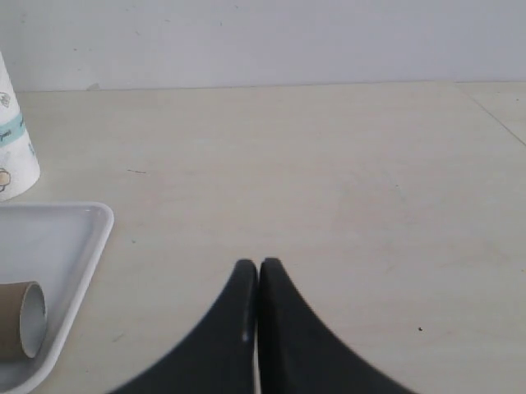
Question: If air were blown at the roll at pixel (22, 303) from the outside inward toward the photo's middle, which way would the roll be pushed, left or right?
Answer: Right

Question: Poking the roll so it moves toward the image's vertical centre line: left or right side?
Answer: Left

